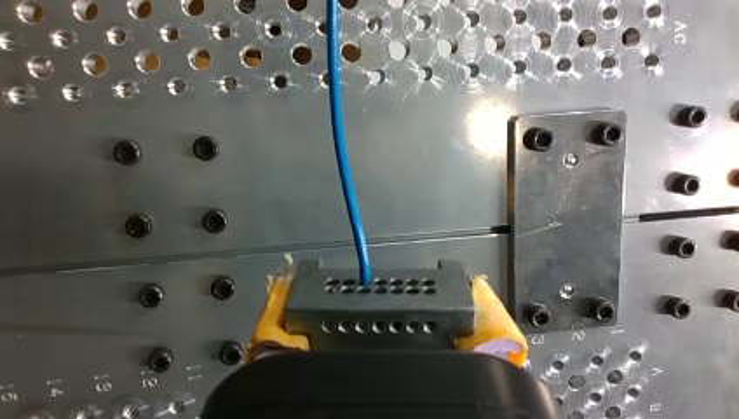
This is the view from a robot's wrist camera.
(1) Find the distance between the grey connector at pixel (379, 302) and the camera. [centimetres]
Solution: 11.3
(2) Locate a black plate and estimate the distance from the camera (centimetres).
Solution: (565, 236), 23.7cm
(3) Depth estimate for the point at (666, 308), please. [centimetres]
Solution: 25.5
